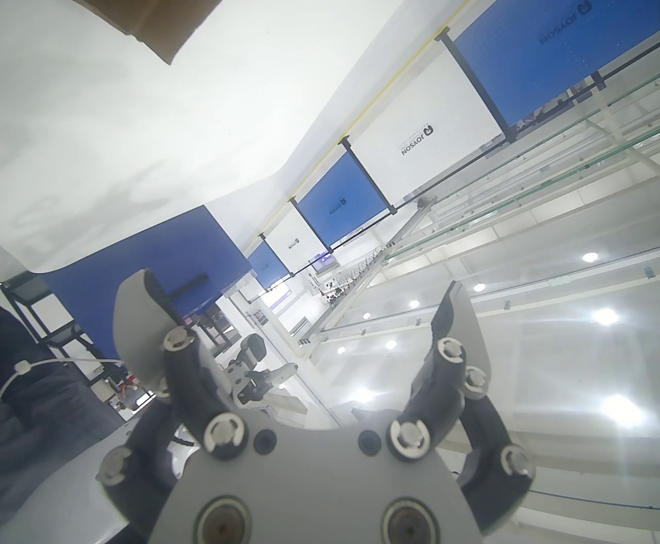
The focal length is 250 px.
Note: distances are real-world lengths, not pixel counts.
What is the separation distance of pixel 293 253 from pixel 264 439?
5.18 m

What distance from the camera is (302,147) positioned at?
8.738 feet

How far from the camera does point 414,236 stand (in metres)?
6.10

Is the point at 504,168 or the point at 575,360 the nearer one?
the point at 575,360

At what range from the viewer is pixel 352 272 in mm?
6708

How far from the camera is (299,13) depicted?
0.924ft

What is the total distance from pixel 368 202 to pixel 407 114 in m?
1.16

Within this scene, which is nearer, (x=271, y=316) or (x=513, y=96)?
(x=513, y=96)

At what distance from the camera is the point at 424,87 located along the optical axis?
8.354ft

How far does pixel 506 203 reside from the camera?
4.21 meters

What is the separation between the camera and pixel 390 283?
6773 mm

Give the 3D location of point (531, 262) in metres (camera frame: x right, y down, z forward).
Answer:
(3.598, -0.153, 4.058)

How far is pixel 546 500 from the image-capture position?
3.17 m

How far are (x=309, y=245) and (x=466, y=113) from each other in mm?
3107

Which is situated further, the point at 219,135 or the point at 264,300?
the point at 264,300

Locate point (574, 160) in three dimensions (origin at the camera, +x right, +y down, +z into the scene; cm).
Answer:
(387.0, -170.3, 346.0)

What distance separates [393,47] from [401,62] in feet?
1.41

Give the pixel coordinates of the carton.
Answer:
(150, 23)
